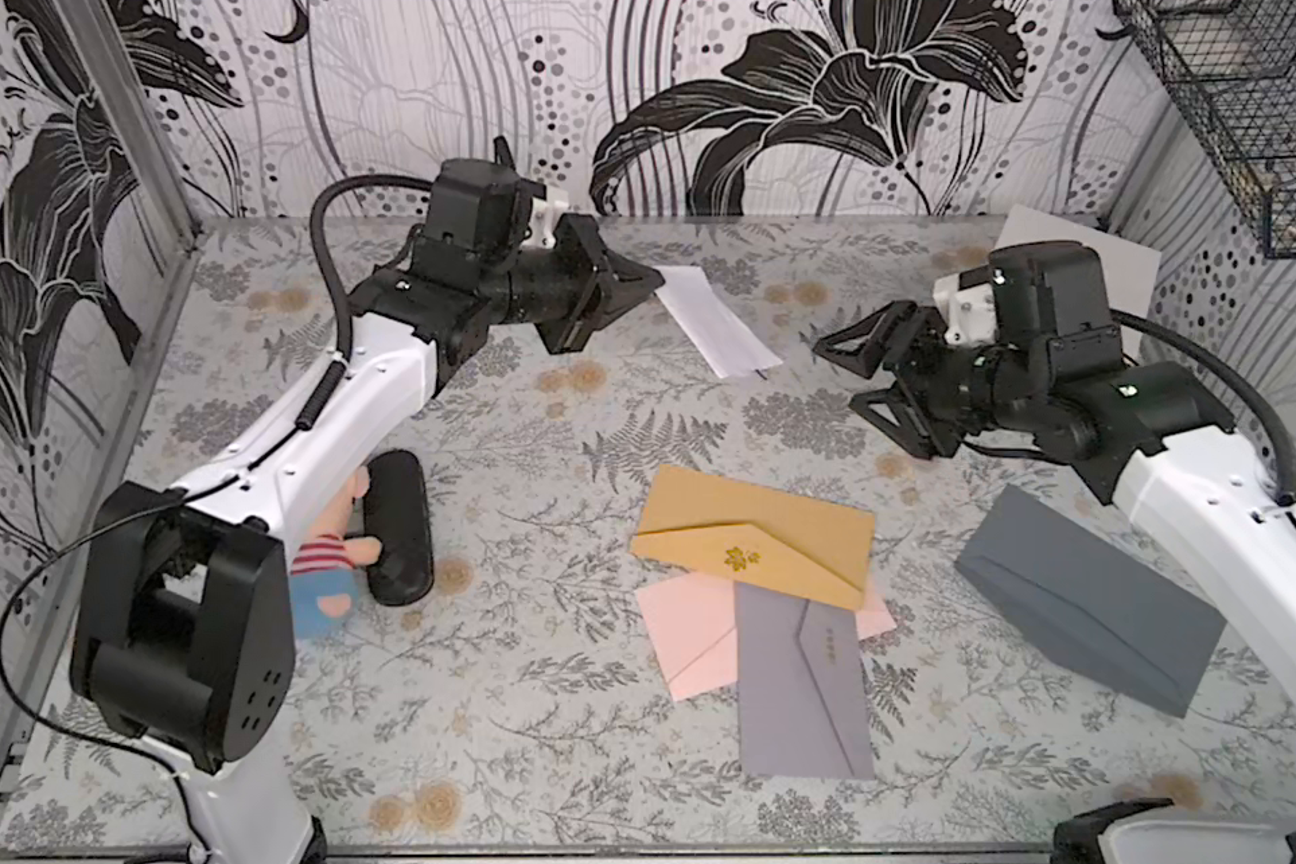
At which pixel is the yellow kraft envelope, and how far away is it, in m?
(719, 529), 0.958 m
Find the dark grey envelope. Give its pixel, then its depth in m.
(1093, 608), 0.905 m
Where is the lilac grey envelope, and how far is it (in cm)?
(801, 664), 86.9 cm
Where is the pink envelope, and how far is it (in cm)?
(692, 617), 91.2 cm
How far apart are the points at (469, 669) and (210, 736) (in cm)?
43.4
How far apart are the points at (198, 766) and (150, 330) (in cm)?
80.2
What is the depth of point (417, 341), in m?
0.607
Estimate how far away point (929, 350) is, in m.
0.711
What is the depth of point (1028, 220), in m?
1.038
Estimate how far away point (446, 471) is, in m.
1.014
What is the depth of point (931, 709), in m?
0.860
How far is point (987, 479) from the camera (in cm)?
100.0
